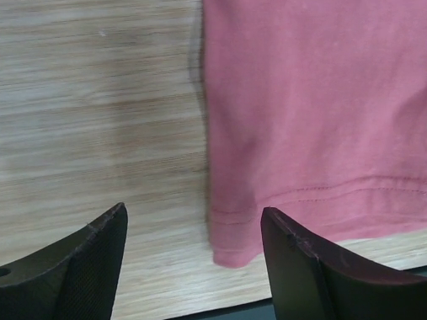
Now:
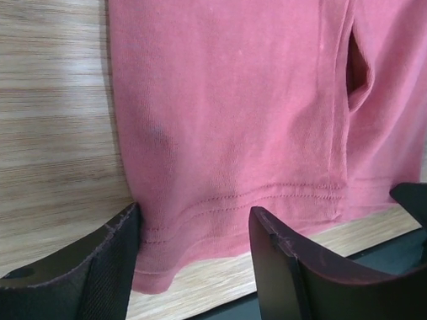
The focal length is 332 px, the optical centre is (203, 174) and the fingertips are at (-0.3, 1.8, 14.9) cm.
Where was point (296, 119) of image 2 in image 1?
[402, 107]
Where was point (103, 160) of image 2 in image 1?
[200, 155]
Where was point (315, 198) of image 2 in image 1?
[421, 193]
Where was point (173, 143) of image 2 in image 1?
[260, 140]
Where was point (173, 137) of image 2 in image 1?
[259, 134]
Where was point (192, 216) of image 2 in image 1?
[277, 204]
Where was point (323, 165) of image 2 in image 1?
out of view
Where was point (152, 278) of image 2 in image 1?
[232, 255]
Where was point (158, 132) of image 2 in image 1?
[244, 130]
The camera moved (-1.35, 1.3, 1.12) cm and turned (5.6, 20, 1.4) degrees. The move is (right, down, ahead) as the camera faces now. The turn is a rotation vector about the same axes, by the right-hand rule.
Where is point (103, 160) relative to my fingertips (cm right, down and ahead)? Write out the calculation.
Match in image 1: (200, 155)
Lens distortion: small
Corrected for the turn = (200, 155) rotated by (-5.6, -20, -1.4) degrees = (79, 189)
Disparity in y = 189 - 160 = 29 px
Pixels from centre = 189 - 174 = 15 px
Depth = (focal length · move down - pixels from centre · move ahead) / disparity = (332 · 1.3 - 15 · 1.12) / 29 = (431.6 - 16.8) / 29 = 414.8 / 29 = 14.3 cm
Right of the camera = (x - centre x) · depth / focal length = (103 - 203) · 14.3 / 332 = -4.3 cm
Down from the camera = (y - centre y) · depth / focal length = (160 - 174) · 14.3 / 332 = -0.6 cm
From the fingertips = (right, down, depth) - fingertips = (-4.3, -0.6, 14.3) - (-0.3, 1.8, 14.9) = (-4.0, -2.4, -0.6) cm
Between the fingers? no
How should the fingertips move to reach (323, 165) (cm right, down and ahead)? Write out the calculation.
Match in image 1: out of view, so can't triangulate
Depth by eye ≈ 18.8 cm
Right of the camera = (x - centre x) · depth / focal length = (323 - 203) · 18.8 / 332 = 6.8 cm
Down from the camera = (y - centre y) · depth / focal length = (165 - 174) · 18.8 / 332 = -0.5 cm
From the fingertips = (right, down, depth) - fingertips = (6.8, -0.5, 18.8) - (-0.3, 1.8, 14.9) = (7.1, -2.3, 3.9) cm
Between the fingers? no
